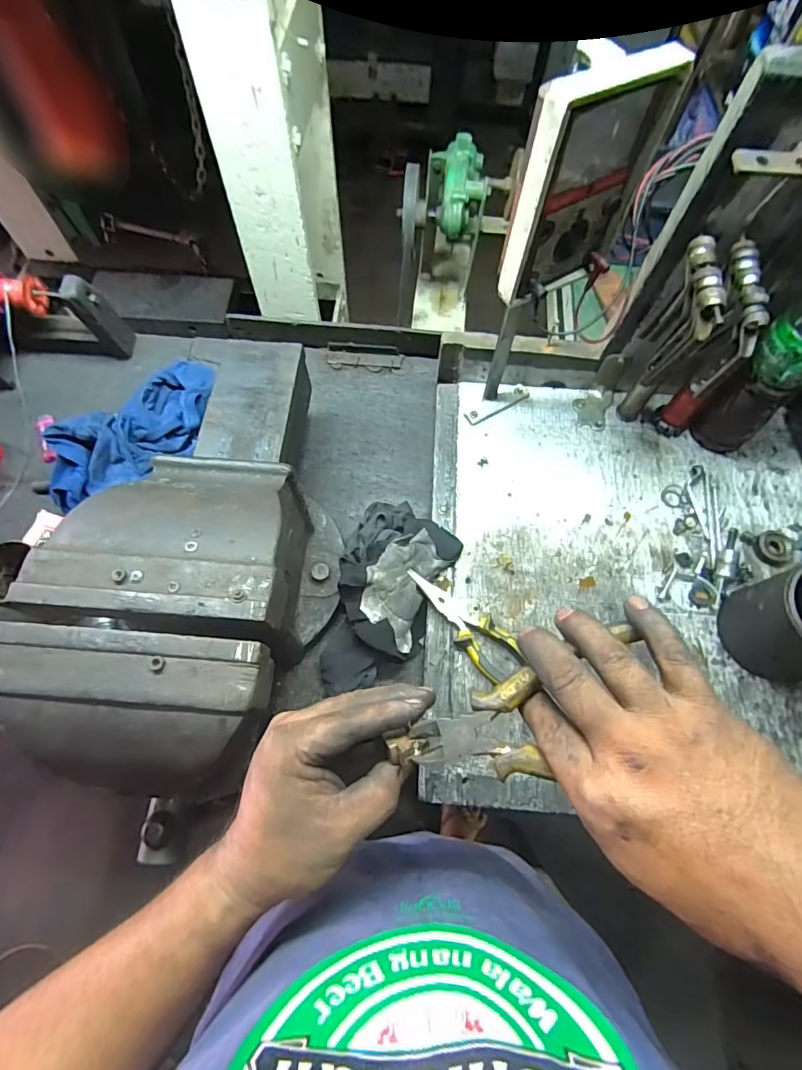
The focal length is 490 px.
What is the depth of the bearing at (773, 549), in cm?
65.1
